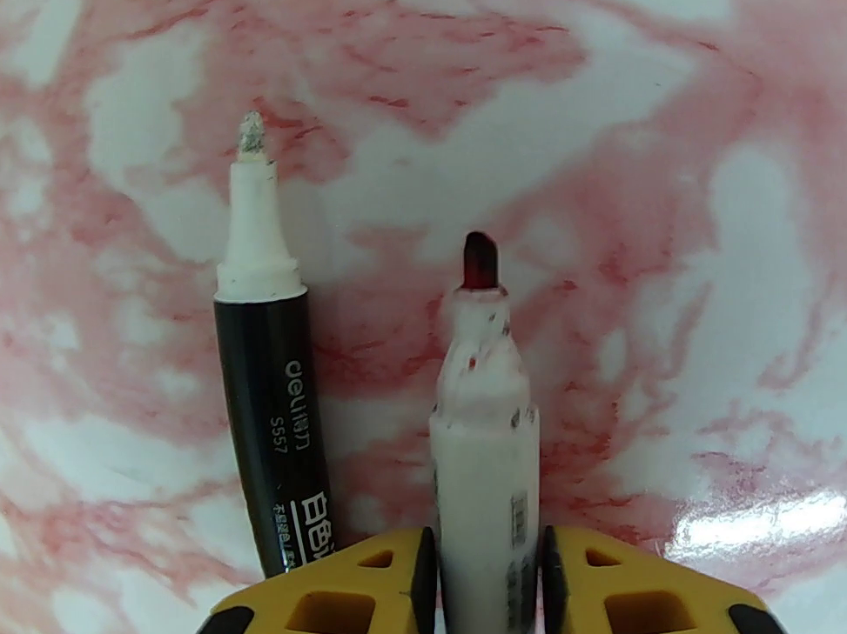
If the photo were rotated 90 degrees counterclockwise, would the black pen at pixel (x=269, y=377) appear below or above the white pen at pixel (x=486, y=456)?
below
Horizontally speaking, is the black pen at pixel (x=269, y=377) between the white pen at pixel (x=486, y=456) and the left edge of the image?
yes
